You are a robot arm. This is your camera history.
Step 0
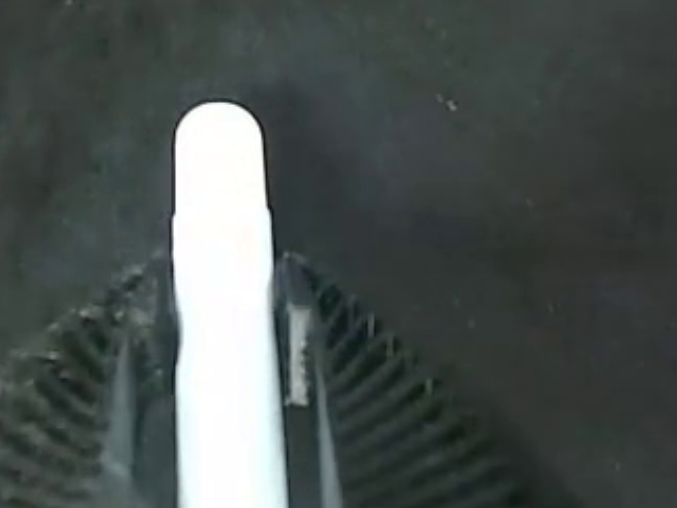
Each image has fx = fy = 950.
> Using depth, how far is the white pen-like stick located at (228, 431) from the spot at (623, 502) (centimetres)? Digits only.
7.6
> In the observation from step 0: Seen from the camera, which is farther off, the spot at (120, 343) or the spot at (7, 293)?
spot at (7, 293)
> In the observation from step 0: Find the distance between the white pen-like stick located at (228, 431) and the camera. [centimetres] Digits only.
12.0
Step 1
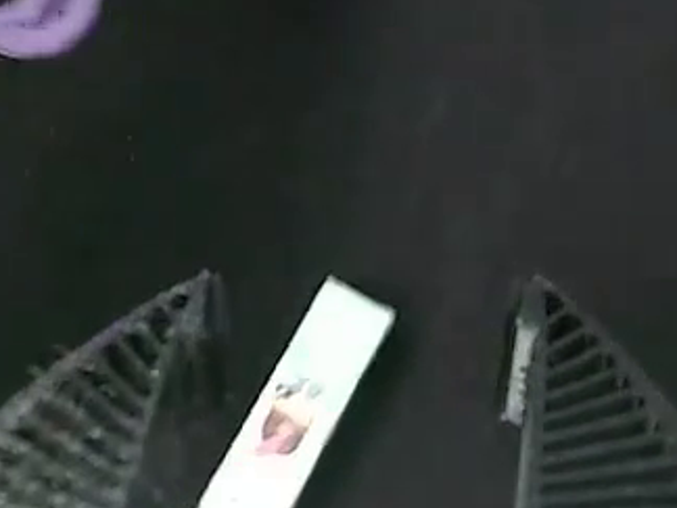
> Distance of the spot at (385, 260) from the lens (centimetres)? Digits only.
21.9
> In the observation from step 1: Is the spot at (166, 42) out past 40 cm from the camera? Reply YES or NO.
NO
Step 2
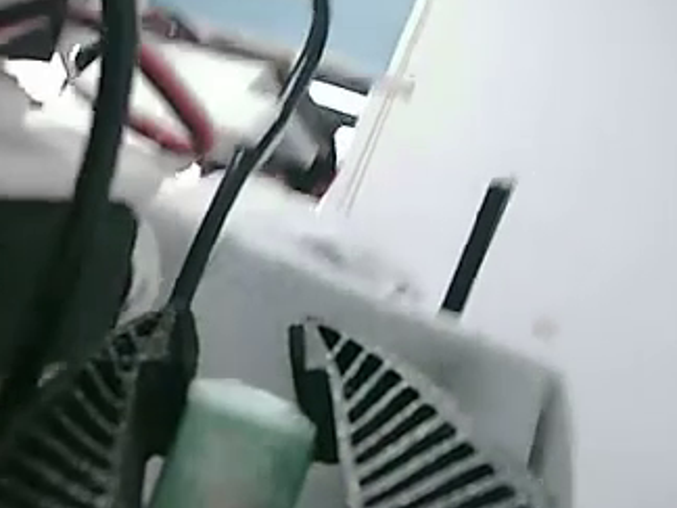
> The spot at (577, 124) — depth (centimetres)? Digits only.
213.7
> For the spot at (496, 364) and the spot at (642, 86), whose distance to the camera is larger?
spot at (642, 86)
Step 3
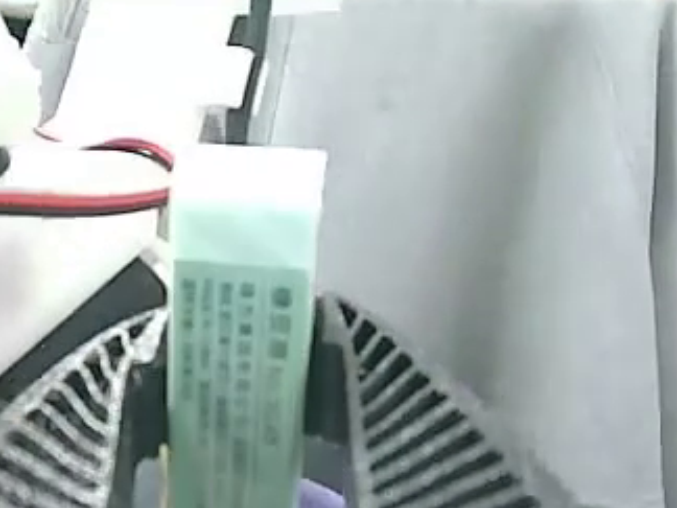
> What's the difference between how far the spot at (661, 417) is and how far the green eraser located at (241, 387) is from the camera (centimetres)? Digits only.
51.2
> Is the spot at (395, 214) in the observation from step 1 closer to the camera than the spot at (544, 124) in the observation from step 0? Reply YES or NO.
NO
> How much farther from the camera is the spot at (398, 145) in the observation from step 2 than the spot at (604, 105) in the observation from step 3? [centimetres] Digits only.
165.2
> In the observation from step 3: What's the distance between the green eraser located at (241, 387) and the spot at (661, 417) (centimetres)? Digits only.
56.4
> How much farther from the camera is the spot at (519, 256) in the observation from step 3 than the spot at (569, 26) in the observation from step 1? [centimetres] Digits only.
38.2
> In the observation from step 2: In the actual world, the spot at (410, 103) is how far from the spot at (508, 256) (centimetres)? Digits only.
43.2
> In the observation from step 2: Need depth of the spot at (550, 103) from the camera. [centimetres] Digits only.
215.9
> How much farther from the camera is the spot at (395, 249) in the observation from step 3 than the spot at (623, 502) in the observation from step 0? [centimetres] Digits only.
46.4
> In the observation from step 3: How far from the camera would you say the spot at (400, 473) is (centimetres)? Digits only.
10.0
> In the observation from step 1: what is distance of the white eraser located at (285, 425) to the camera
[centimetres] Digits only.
19.8
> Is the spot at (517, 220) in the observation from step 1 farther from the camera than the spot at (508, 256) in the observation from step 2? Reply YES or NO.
NO
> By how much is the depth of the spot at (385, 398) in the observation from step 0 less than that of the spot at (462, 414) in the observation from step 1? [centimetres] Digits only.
10.4
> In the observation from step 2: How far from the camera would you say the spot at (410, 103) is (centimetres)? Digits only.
224.1
